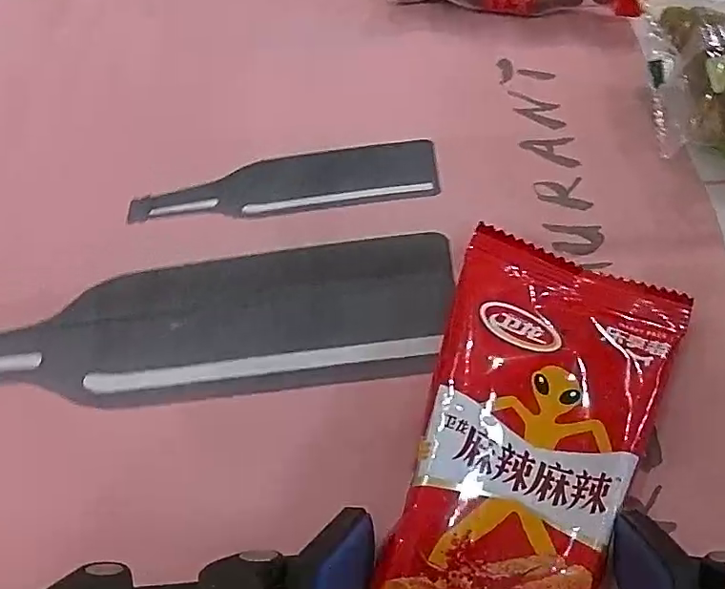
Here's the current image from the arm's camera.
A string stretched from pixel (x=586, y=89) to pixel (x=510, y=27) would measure 42 millimeters.
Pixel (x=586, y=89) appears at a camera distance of 235 millimeters.
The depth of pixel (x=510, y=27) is 255 millimeters.
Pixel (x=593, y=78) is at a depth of 238 millimeters.
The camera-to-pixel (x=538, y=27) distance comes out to 254 millimeters.
